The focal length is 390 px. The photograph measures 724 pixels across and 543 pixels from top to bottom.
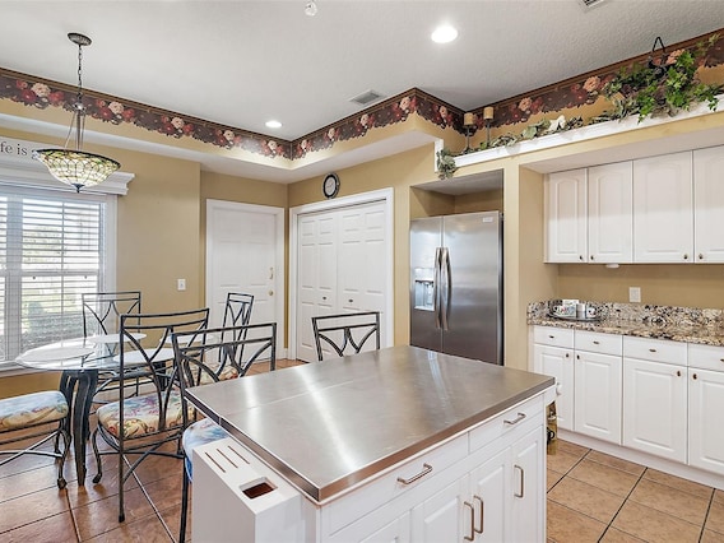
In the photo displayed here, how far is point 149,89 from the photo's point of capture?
338 cm

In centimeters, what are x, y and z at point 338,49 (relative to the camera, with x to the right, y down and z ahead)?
(-16, -154, 273)

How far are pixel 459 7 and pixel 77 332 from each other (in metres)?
4.10

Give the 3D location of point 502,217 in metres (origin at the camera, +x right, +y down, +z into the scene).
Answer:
(1.15, -0.44, 3.21)

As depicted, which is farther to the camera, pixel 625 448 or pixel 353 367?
pixel 625 448

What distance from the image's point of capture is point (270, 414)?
1.28 metres

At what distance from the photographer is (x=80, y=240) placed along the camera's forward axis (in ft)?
12.3

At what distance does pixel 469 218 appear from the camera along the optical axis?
11.0 feet

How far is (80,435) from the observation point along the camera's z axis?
235cm

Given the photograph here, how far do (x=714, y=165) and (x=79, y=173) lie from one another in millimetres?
4167

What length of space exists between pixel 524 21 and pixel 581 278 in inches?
83.4

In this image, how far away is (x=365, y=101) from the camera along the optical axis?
11.8 ft

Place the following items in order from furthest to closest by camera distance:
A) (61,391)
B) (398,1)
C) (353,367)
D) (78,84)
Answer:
(78,84), (61,391), (398,1), (353,367)

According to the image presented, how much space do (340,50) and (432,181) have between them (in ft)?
4.72

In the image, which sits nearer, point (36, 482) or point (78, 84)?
point (36, 482)

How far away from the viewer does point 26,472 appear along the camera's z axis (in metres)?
2.57

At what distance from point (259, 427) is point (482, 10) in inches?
100

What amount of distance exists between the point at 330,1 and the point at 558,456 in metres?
3.33

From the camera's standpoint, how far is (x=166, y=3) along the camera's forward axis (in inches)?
89.8

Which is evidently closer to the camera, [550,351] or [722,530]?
[722,530]

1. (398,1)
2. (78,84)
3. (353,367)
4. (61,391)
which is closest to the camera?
(353,367)

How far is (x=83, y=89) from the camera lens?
11.0 ft

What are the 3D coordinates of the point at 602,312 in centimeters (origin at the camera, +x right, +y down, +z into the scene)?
(202, 35, 330)
